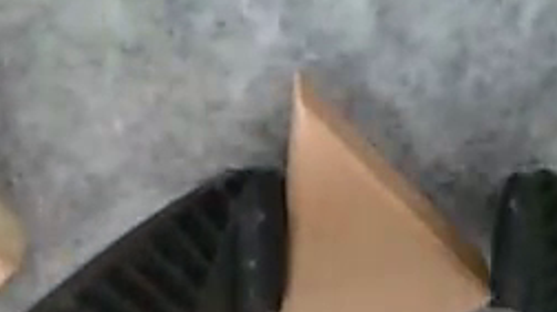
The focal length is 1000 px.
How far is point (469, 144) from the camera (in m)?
0.12
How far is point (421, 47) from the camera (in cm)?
11.2
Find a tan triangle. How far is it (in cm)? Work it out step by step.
Pixel: (356, 273)
Endpoints: (288, 255), (487, 270)
Size in the image = √((487 − 288)² + (270 − 255)²) = 200 px
Physical size ≈ 2.3 cm
Depth = focal length × physical size ÷ size in the image = 1000 × 2.3 ÷ 200 = 11.5 cm
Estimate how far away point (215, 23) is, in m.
0.11
